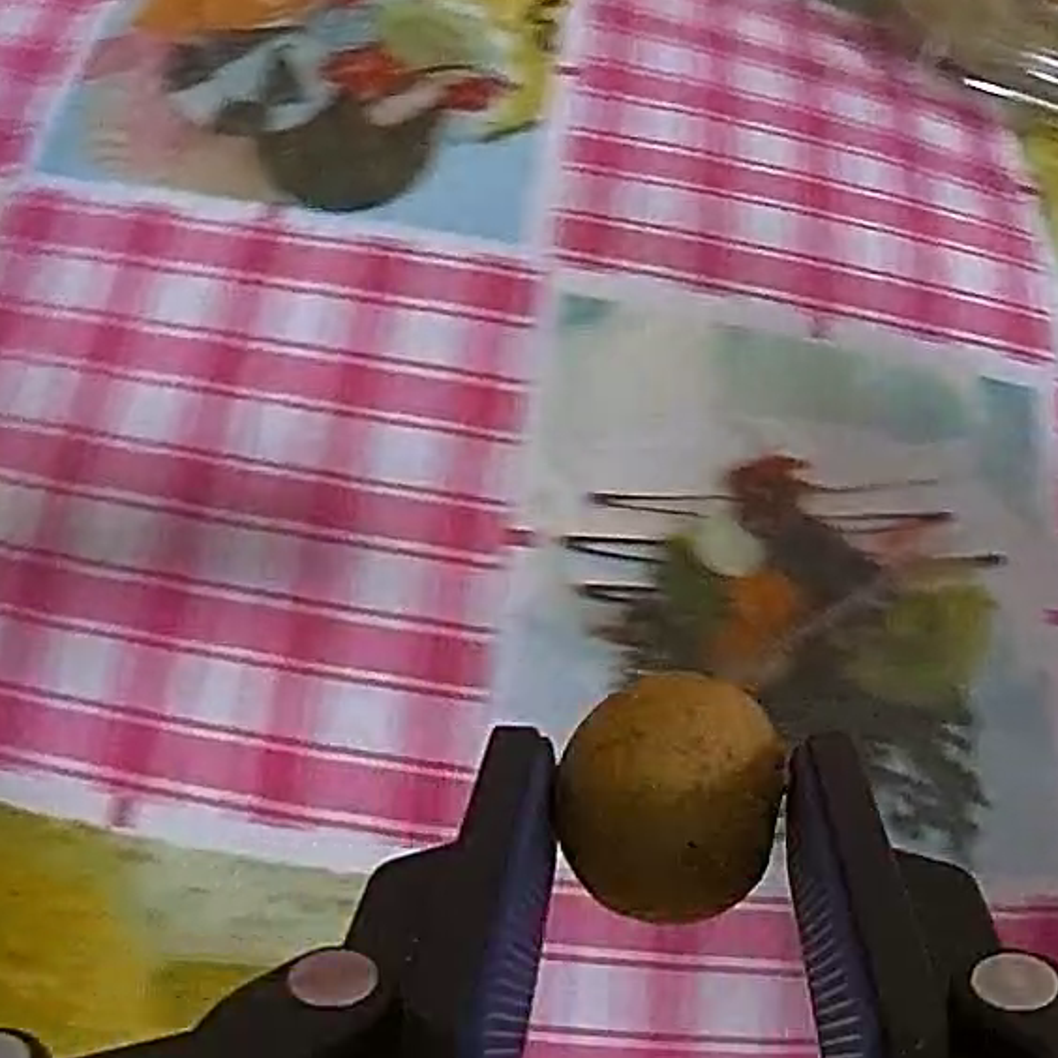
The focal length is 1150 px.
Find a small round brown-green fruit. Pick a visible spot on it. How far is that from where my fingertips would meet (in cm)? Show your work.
Where the fingertips would meet: pixel (654, 755), depth ~ 13.1 cm
Small round brown-green fruit: pixel (674, 766), depth ~ 10.5 cm
Forward = object depth - fingertip depth = 10.5 - 13.1 = -2.6 cm
Right of the fingertips ~ 0.2 cm
Down from the fingertips ~ -0.6 cm
Distance = sqrt(forward**2 + right**2 + down**2) = sqrt((-2.6)**2 + 0.2**2 + (-0.6)**2) = 2.7 cm
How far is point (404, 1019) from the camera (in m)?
0.070
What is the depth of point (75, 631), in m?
0.187
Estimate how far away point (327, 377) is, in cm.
22.2
